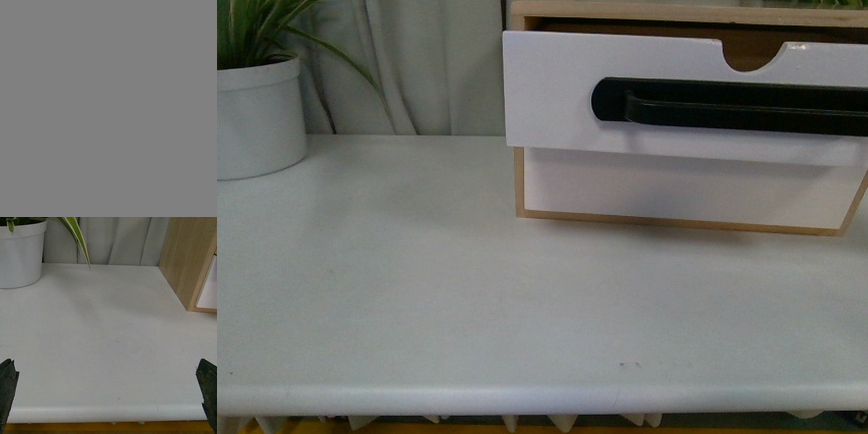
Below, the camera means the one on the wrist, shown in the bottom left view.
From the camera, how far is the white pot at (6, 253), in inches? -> Roughly 16.1 inches.
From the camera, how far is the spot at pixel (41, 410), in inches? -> Roughly 9.3 inches.
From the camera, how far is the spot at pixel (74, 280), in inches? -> Roughly 21.2 inches.
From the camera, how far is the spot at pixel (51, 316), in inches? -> Roughly 15.5 inches.
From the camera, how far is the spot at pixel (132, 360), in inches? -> Roughly 12.6 inches.
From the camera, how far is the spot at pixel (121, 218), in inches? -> Roughly 22.2 inches.
